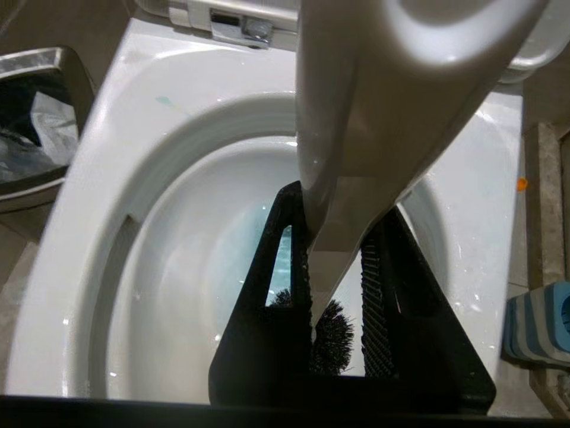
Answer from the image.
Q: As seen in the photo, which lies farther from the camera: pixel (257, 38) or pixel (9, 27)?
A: pixel (9, 27)
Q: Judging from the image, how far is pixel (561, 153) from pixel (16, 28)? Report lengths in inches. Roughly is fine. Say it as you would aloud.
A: forty-one inches
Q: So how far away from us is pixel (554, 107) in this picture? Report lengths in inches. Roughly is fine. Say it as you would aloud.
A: twenty-nine inches
